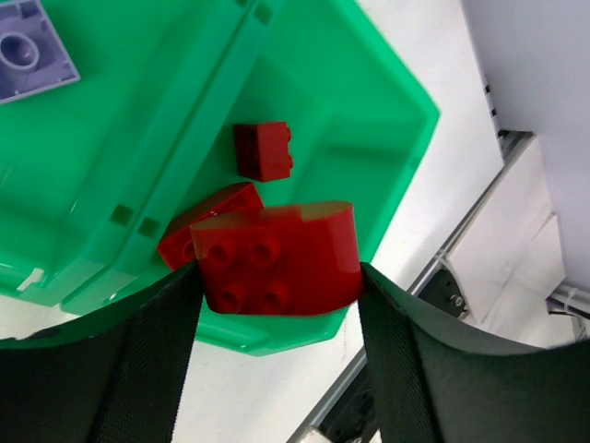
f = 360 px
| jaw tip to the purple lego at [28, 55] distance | 0.130 meters |
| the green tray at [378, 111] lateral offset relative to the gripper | 0.052 meters to the right |
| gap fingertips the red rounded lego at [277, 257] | 0.040 meters |
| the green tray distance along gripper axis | 0.097 meters |
